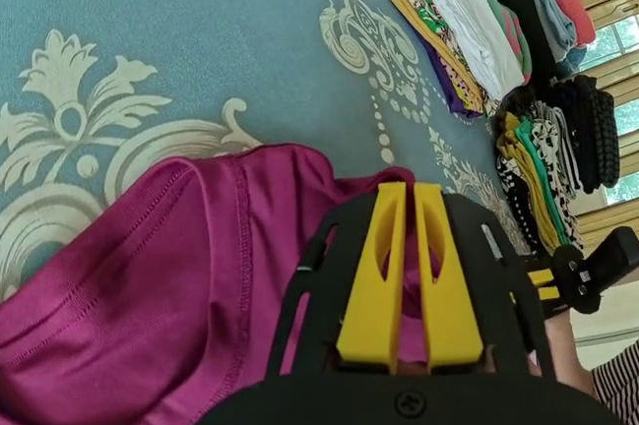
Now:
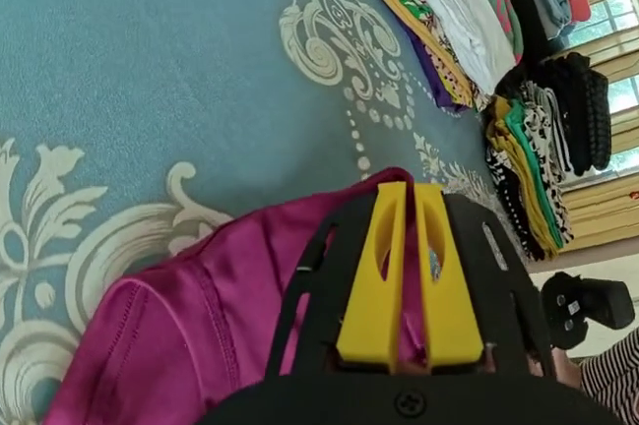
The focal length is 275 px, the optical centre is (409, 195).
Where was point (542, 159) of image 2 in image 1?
[549, 167]
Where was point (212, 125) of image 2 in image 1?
[263, 79]
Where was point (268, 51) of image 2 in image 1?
[310, 37]
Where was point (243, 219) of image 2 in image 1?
[280, 147]
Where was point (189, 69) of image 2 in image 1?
[248, 35]
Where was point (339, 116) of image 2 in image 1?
[365, 98]
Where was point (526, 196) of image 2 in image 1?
[535, 203]
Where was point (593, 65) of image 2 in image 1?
[600, 86]
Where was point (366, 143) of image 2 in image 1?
[387, 124]
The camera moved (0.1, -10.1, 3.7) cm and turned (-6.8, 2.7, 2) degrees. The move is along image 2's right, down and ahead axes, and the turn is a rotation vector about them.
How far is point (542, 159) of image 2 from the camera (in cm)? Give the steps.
Match in image 1: (549, 167)
Lens distortion: too large to triangulate
Depth ≈ 88.5 cm
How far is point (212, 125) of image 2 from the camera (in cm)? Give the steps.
Match in image 1: (263, 79)
Lens distortion: too large to triangulate
Depth ≈ 23.5 cm
